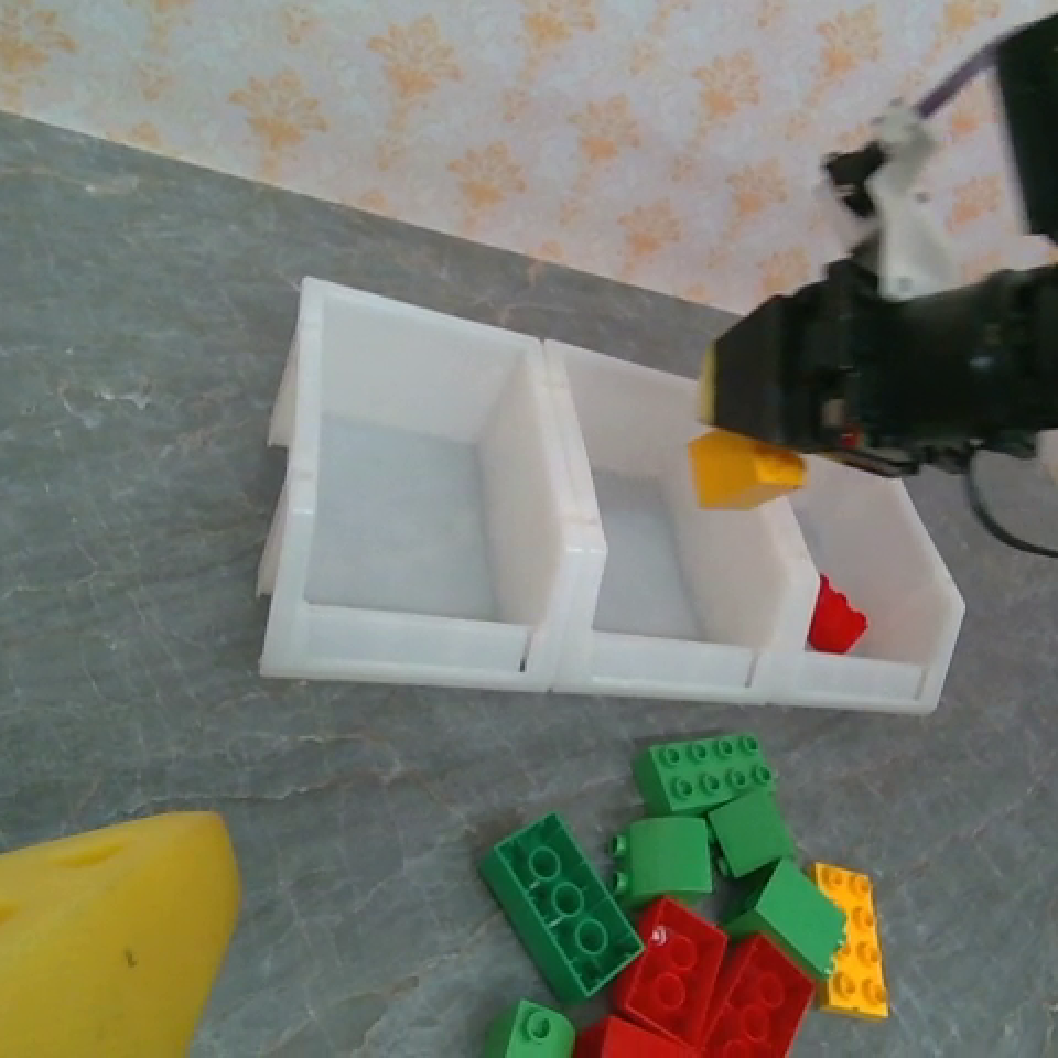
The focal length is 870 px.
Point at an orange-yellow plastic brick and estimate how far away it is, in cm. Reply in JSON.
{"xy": [856, 992], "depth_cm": 37.6}
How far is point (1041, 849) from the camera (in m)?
0.51
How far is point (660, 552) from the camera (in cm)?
51.3
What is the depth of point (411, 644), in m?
0.35
